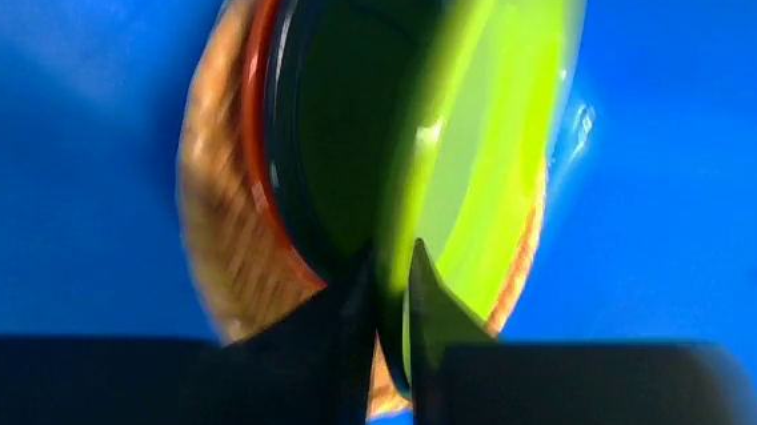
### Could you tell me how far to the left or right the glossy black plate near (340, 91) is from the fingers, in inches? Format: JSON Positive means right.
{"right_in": -0.6}

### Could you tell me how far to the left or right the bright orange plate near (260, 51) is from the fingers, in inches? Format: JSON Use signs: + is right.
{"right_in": -1.3}

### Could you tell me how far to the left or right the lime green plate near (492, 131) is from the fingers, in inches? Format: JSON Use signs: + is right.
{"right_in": 1.4}

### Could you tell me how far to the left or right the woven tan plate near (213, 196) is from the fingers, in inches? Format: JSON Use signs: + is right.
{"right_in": -1.9}

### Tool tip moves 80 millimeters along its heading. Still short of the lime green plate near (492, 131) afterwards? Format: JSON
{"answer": false}

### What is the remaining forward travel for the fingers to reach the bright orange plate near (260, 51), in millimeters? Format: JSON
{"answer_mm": 30}

